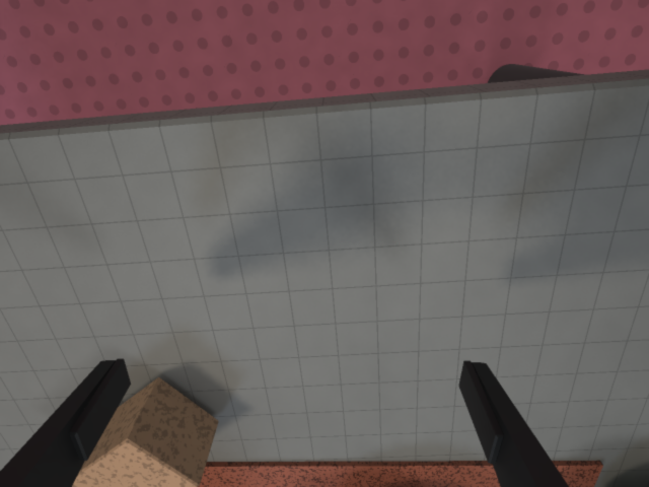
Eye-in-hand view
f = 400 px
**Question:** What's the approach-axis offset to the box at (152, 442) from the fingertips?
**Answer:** 1.5 centimeters

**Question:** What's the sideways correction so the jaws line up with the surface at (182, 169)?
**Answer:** 4.3 centimeters to the left

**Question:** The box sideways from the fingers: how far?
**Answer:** 6.3 centimeters to the left

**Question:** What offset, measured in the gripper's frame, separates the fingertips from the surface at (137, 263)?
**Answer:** 6.8 centimeters to the left, then 1.3 centimeters up, then 4.8 centimeters forward

